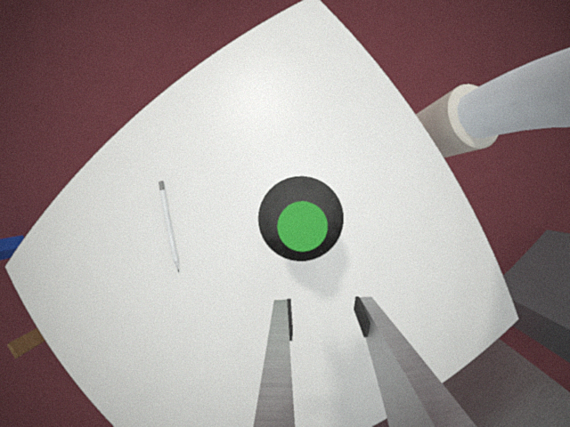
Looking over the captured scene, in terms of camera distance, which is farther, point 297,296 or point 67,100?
point 67,100

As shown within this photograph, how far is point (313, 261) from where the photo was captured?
1.173ft

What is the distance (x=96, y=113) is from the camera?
4.295ft

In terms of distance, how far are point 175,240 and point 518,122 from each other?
1.372 feet

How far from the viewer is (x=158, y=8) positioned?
125.9cm

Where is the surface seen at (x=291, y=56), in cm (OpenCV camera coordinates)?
(0.9, -20.2, 34.2)

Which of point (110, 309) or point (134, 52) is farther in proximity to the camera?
point (134, 52)

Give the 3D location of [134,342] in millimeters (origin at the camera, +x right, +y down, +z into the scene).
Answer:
(-227, 195, 376)

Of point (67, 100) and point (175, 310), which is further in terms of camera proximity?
point (67, 100)

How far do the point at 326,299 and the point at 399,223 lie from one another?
0.13 metres

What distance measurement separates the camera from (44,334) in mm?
386

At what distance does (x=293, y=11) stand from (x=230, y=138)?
0.20 metres

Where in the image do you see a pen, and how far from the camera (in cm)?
[168,223], 35.5 cm

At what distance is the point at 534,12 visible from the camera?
1.15 meters

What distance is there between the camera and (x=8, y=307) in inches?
56.18

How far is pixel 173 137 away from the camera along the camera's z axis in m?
0.35

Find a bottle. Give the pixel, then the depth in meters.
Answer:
(300, 218), 0.175 meters

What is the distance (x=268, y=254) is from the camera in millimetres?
359

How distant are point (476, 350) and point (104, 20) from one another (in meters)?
2.16
